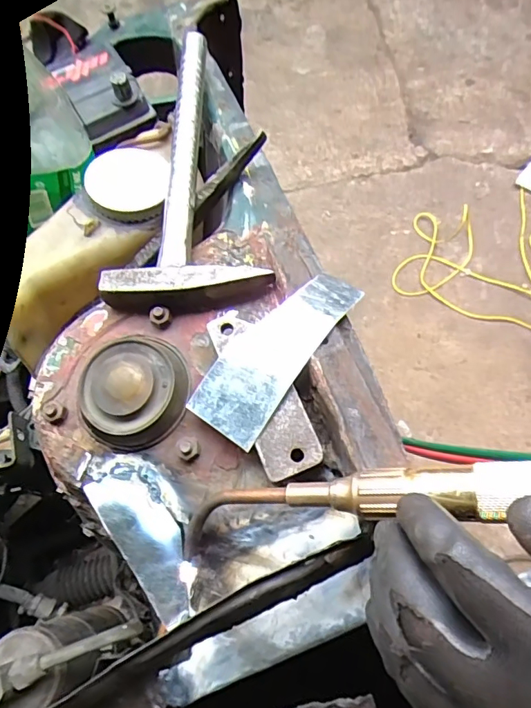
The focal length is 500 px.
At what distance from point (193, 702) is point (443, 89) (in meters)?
1.98

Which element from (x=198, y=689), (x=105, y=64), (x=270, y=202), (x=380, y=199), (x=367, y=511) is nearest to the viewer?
(x=367, y=511)

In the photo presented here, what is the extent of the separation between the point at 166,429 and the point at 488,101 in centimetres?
193.6

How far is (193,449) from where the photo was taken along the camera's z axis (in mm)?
321

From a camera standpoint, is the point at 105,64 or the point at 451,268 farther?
the point at 451,268

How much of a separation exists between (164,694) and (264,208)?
1.102ft

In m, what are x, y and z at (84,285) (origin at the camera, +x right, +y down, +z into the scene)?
(-0.145, -0.054, 0.397)

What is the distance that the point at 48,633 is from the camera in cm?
39.0

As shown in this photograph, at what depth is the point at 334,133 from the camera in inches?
65.88

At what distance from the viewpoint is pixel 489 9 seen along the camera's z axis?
194.8 centimetres

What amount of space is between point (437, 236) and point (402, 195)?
0.616 ft

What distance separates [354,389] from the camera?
31.0cm

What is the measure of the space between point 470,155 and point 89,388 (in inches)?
67.99

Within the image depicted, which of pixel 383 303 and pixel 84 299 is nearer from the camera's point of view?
pixel 84 299

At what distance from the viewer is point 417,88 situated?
5.750 ft

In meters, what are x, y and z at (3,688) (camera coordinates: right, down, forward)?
(-0.177, 0.226, 0.336)

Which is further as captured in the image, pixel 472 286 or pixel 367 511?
pixel 472 286

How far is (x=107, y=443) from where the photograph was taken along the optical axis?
33.5 cm

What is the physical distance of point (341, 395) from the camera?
1.008 ft

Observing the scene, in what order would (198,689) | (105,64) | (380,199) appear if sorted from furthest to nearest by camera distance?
(380,199), (105,64), (198,689)

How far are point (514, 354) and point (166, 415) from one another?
128.2 centimetres

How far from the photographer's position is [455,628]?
196mm

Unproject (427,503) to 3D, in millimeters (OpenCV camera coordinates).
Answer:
(72, 67, 222)
